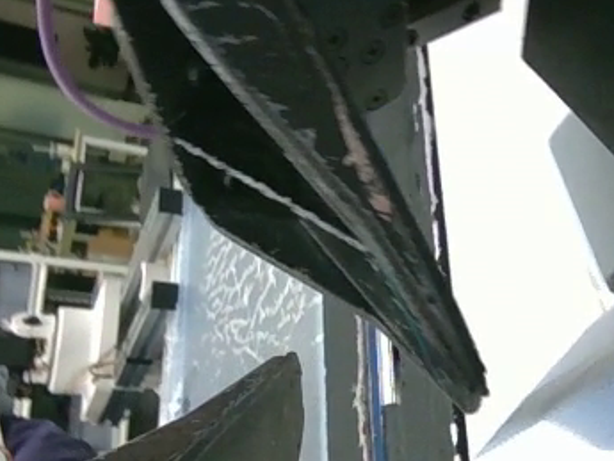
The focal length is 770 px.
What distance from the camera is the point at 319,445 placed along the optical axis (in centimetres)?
38.2

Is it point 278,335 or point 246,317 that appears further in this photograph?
point 246,317

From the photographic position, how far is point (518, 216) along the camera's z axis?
248 mm

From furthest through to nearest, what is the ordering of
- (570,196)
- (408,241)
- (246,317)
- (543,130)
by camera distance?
1. (246,317)
2. (543,130)
3. (570,196)
4. (408,241)

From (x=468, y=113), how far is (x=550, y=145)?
0.067 m

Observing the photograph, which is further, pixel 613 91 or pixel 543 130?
pixel 543 130

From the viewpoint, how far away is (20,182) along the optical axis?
17.415ft

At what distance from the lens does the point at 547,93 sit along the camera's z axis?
0.243 metres

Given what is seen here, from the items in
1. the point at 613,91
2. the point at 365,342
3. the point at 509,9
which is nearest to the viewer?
the point at 613,91

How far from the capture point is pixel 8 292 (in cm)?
378.7

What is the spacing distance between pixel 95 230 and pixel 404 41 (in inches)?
198.90

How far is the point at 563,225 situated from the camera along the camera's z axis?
0.223 meters

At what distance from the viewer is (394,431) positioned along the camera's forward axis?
12.15 inches

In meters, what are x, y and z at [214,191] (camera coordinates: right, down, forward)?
(-0.019, -0.008, 0.176)

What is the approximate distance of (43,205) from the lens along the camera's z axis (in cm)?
530.7

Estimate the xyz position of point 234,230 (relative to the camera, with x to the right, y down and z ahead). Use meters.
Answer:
(-0.015, 0.000, 0.177)

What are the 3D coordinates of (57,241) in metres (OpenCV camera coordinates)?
(-1.456, 0.078, 5.053)

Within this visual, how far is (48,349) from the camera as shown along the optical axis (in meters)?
1.046

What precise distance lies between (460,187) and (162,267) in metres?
0.637

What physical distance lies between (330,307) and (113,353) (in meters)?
0.673

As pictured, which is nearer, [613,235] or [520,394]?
[613,235]

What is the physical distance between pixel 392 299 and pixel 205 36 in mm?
55

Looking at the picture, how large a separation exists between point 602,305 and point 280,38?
0.122 m
